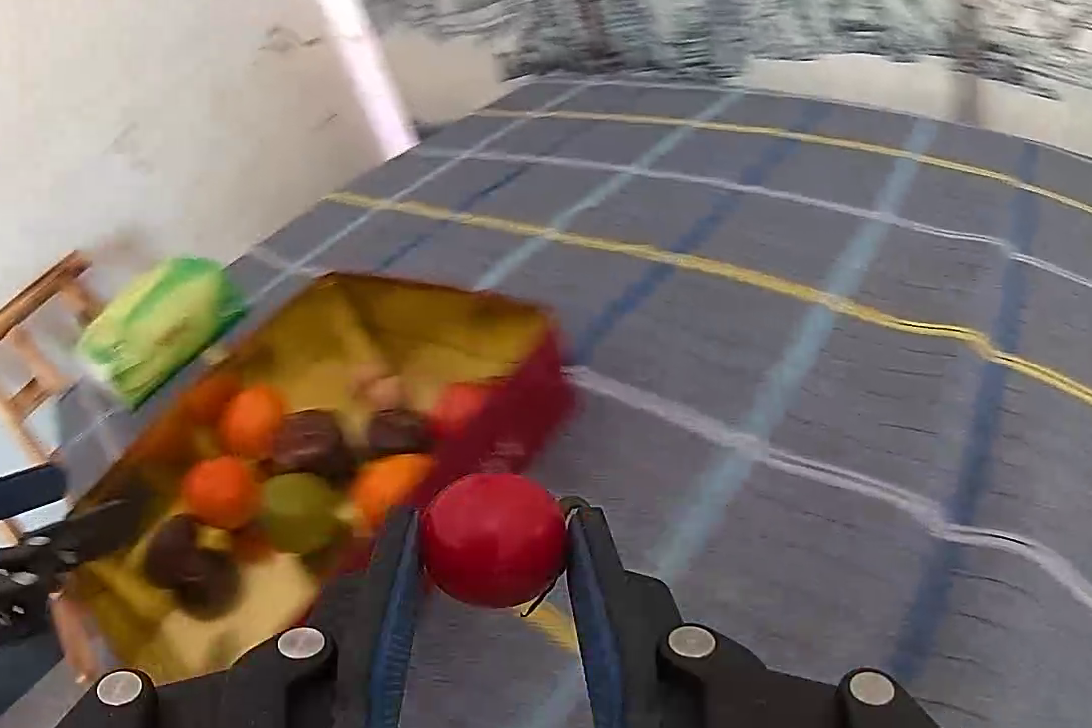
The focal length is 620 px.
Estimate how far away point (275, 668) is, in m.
0.070
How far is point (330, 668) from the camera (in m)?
0.074
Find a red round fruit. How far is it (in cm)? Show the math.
Location: (494, 530)
Edge pixels: (421, 541), (564, 541)
Size in pixels = 564 - 421 = 143 px
Physical size: about 2.6 cm
Depth = focal length * physical size / size in pixels = 620 * 2.6 / 143 = 11.3 cm
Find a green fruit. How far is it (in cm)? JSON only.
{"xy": [299, 521], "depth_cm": 24.9}
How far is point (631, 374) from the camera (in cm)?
29.7
